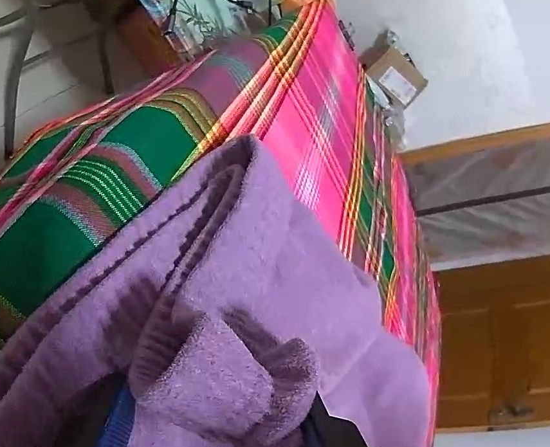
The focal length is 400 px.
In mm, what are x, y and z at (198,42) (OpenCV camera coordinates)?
(-84, -221, 439)

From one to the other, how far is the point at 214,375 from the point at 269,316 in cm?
6.1

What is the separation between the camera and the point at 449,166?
5.980ft

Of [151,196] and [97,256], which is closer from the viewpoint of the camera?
[97,256]

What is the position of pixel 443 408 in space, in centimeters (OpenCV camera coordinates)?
(69.3, 68.9, 134.7)

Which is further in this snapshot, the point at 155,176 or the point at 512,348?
the point at 512,348

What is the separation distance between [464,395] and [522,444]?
37.4cm

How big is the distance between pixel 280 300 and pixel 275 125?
5.42 inches

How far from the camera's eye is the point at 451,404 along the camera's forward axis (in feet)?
4.401

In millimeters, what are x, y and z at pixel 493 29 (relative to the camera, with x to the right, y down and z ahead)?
(831, -744, 1195)

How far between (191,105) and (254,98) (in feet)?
0.223

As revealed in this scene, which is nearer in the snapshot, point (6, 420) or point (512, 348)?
point (6, 420)

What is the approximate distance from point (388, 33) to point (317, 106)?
1.210m

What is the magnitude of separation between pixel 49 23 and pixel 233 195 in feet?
3.497

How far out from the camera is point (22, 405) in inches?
3.07

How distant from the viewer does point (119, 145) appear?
0.147 m

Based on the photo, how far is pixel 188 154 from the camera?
178 mm

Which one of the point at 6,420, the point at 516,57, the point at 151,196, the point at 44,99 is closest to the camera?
the point at 6,420

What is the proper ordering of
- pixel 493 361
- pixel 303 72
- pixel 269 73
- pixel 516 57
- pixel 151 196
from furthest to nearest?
1. pixel 493 361
2. pixel 516 57
3. pixel 303 72
4. pixel 269 73
5. pixel 151 196

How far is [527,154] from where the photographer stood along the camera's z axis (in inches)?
64.73

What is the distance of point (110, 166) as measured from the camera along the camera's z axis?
138 millimetres

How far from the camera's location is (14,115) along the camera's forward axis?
2.353ft

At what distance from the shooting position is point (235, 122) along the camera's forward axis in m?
0.219
